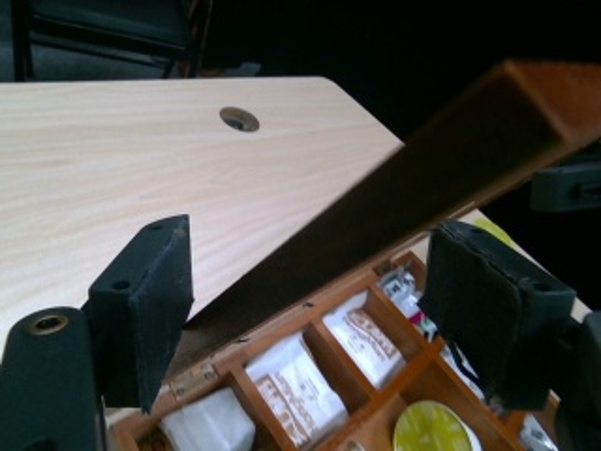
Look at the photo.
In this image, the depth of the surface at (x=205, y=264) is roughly 31.4 centimetres.
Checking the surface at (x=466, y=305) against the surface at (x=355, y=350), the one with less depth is the surface at (x=466, y=305).
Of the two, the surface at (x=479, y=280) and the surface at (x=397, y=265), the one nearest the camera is the surface at (x=479, y=280).
